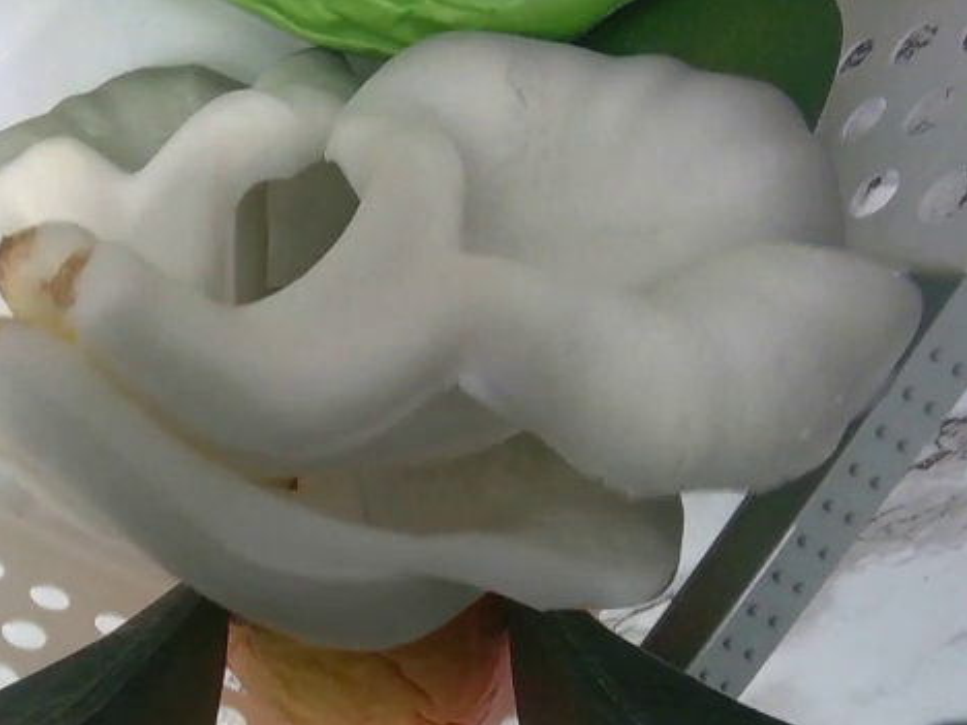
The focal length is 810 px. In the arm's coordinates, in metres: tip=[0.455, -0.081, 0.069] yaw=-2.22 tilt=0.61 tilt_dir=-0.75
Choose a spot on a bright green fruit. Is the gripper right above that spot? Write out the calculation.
Bright green fruit: at (358, 17)
Spot straight below the gripper: (364, 588)
Offset right in the image ≈ 0.001 m
Offset up in the image ≈ 0.095 m
Image right, in the arm's axes = (cos(yaw), sin(yaw)) = (cos(-2.22), sin(-2.22)) = (-0.605, -0.797)
Image up, in the arm's axes = (-sin(yaw), cos(yaw)) = (0.797, -0.605)
Move = offset right * image right + offset up * image up = 0.001 * (-0.605, -0.797) + 0.095 * (0.797, -0.605) = (0.075, -0.058) m
Target = tip + move = (0.455, -0.081) + (0.075, -0.058) = (0.530, -0.139) m
Length of the move = sqrt(0.075^2 + (-0.058)^2) = 0.095 m
Lined up (within 0.02 m)? 0.095 >= 0.02, so no
